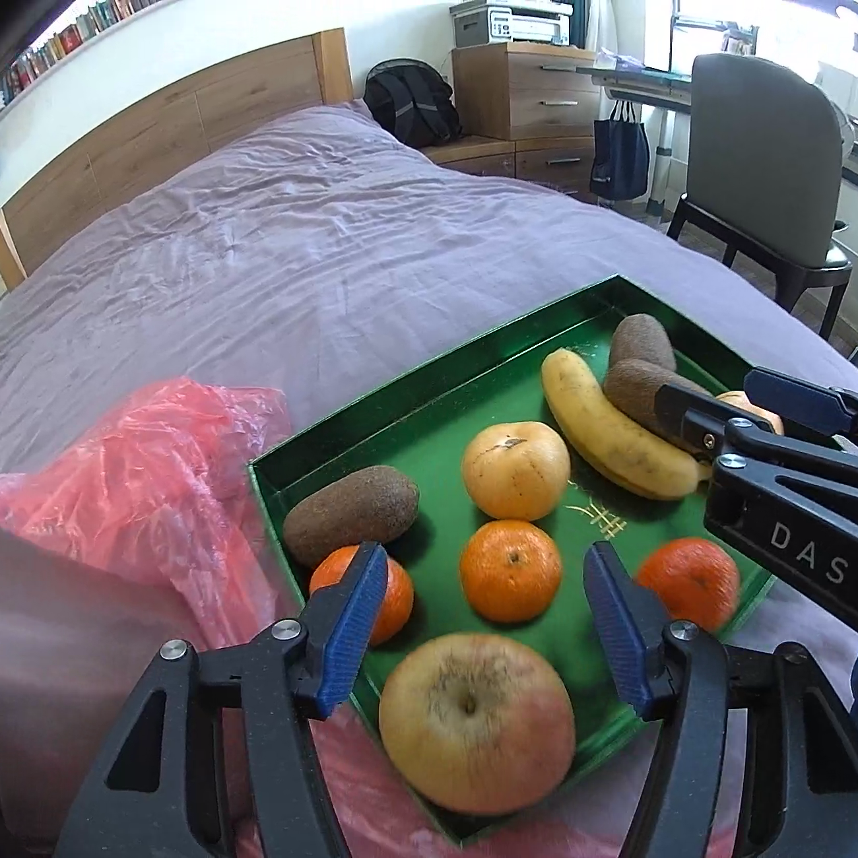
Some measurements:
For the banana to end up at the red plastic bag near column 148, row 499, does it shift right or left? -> left
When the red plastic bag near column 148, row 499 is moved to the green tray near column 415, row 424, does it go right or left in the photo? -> right
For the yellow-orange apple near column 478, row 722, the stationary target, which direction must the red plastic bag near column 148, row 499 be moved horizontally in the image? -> right
